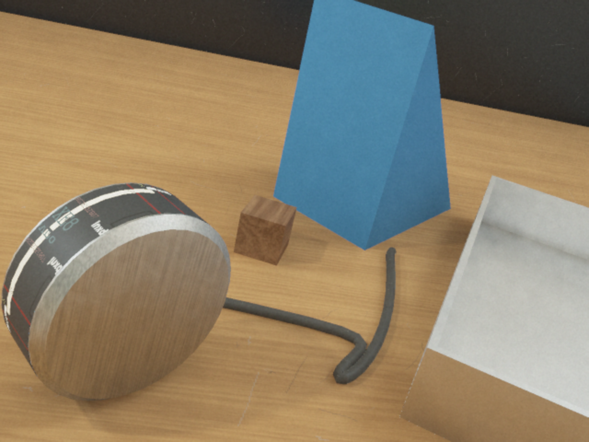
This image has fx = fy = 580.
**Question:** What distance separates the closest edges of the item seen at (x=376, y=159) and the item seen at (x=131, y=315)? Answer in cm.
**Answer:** 14.9

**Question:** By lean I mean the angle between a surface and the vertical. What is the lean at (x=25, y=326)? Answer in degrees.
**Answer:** 7

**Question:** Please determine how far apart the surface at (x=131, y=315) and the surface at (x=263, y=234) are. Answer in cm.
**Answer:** 13.9

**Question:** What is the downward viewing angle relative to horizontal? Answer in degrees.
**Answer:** 27

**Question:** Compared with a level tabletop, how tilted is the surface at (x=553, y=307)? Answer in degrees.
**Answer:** 0

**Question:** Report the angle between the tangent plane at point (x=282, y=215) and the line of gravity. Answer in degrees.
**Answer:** 90

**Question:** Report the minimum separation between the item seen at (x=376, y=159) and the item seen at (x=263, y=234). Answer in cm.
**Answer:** 4.3

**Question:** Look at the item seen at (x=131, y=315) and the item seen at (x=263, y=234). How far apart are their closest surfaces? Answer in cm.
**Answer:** 7.8

